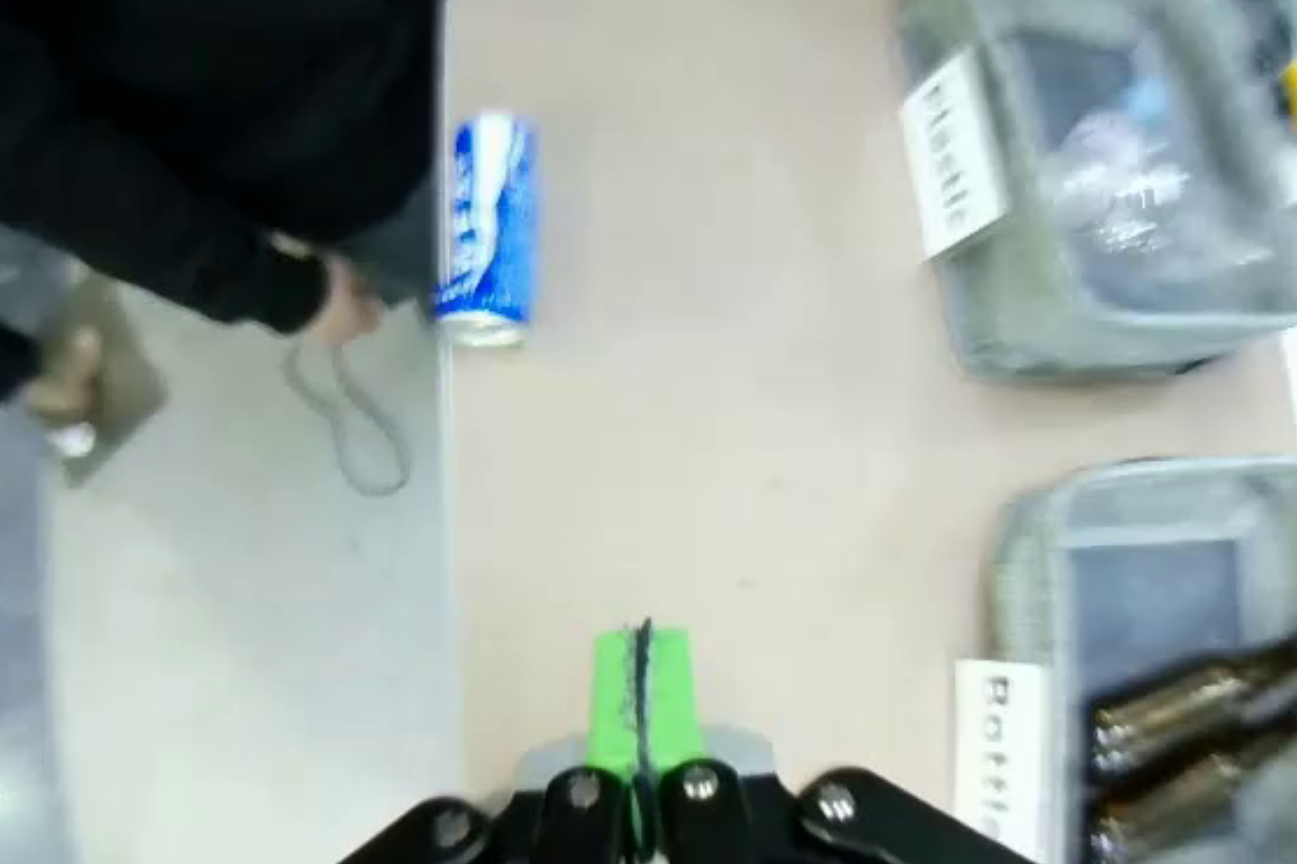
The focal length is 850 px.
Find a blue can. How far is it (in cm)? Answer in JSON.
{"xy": [488, 282], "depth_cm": 45.8}
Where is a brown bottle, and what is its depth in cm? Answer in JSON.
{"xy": [1143, 825], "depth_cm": 39.0}
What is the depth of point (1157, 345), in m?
0.39
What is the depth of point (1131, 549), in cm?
45.3
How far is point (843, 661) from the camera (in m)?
0.46
